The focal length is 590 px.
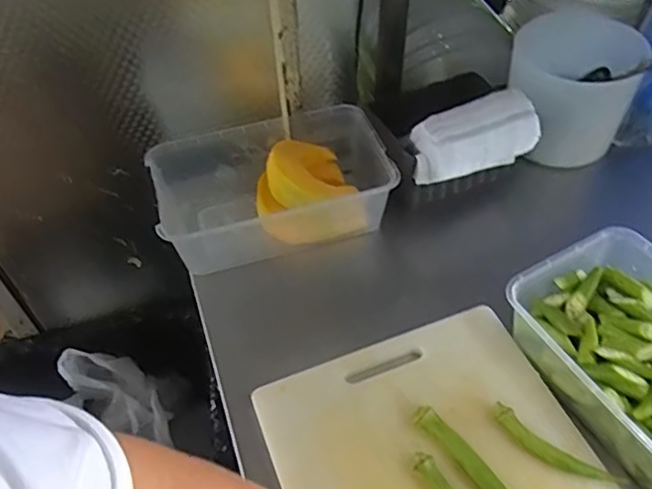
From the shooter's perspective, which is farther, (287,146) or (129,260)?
(129,260)

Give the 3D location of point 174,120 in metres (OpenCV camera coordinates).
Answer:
(-0.195, -0.159, 0.762)

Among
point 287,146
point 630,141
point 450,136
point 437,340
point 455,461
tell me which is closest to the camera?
point 455,461

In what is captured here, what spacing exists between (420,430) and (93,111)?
0.499 meters

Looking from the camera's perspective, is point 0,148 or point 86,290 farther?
point 86,290

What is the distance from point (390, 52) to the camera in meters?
0.783

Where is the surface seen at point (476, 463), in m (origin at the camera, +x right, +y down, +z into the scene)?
(0.120, 0.174, 0.471)

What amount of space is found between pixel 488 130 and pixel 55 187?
1.699ft

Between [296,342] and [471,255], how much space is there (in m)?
0.250

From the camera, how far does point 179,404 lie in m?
0.994

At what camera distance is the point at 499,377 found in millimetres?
533

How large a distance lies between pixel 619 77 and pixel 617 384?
0.369 m

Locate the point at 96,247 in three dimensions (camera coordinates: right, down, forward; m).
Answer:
(-0.315, 0.004, 0.815)

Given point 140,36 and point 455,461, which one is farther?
point 140,36

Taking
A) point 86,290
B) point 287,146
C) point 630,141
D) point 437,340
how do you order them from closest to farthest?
point 437,340 < point 287,146 < point 630,141 < point 86,290

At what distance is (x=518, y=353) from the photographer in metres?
0.550

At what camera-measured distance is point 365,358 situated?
55.6 centimetres

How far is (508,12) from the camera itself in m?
1.091

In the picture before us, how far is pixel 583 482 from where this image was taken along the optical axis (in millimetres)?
465

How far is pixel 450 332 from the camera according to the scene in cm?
56.2

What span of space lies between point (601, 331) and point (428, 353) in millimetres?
152

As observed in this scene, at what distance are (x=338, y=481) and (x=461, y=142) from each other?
357mm

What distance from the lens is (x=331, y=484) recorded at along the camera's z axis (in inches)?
18.92
